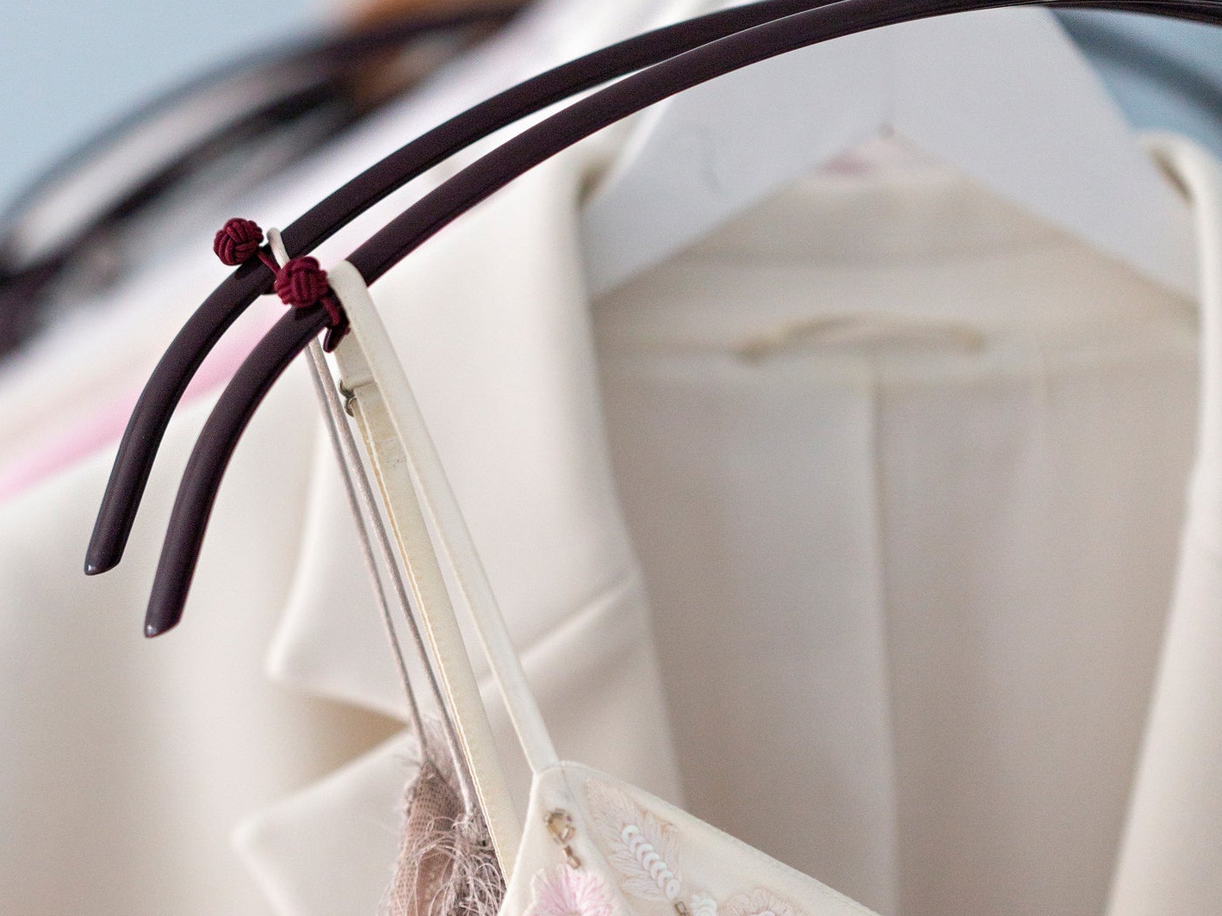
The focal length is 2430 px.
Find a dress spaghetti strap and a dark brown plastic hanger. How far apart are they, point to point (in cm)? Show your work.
Dress spaghetti strap: at (430, 547), depth ≈ 50.3 cm
Dark brown plastic hanger: at (480, 129), depth ≈ 51.0 cm
Gap in the image plane ≈ 8.8 cm
Depth gap = 51.0 - 50.3 = 0.7 cm
Total distance = sqrt(gap in the image plane^2 + depth gap^2) = sqrt(8.8^2 + 0.7^2) = 8.8 cm
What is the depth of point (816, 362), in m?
0.687
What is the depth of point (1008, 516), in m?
0.689
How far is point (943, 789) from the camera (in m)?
0.706
